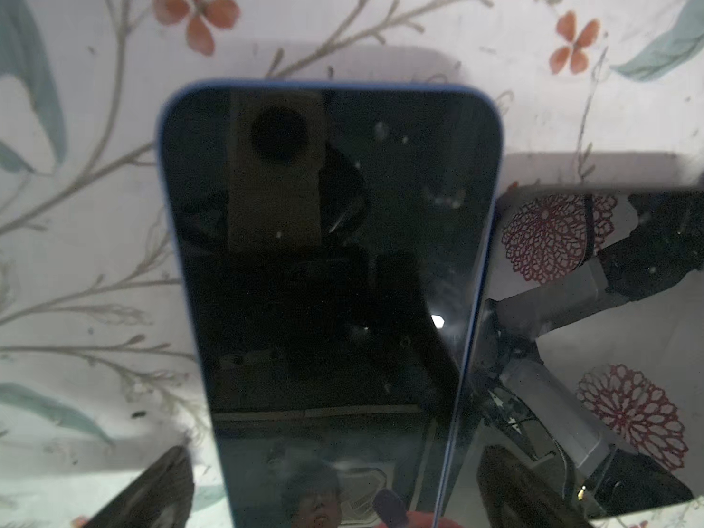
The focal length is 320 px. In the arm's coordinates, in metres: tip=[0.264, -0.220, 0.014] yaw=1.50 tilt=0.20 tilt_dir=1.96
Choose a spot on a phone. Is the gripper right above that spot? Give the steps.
Phone: at (334, 395)
Spot straight below the gripper: (343, 452)
Error right in the picture ~ -0.002 m
Error up in the picture ~ 0.021 m
Picture right, in the arm's axes = (cos(yaw), sin(yaw)) = (cos(1.50), sin(1.50)) = (0.071, 0.997)
Picture up, in the arm's axes = (-sin(yaw), cos(yaw)) = (-0.997, 0.071)
Move = error right * picture right + error up * picture up = -0.002 * (0.071, 0.997) + 0.021 * (-0.997, 0.071) = (-0.021, -0.001) m
Target = tip + move = (0.264, -0.220) + (-0.021, -0.001) = (0.243, -0.221) m
Distance to move = sqrt((-0.021)**2 + (-0.001)**2) = 0.021 m
Lined up (within 0.02 m)? 0.021 >= 0.02, so no
